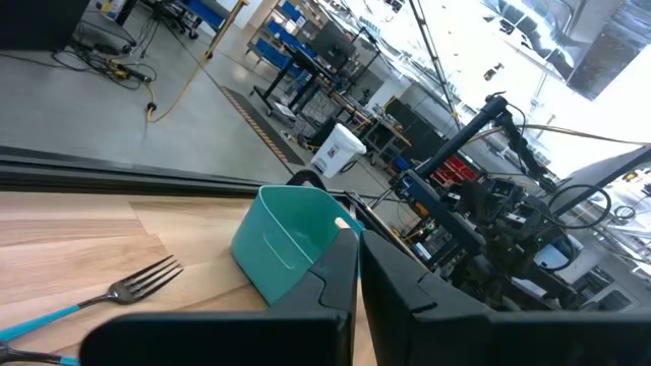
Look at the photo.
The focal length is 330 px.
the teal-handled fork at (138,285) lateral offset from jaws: Left 16.1 cm
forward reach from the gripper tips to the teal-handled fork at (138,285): 12.1 cm
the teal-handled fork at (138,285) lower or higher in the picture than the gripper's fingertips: Lower
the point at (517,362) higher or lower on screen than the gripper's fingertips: Lower
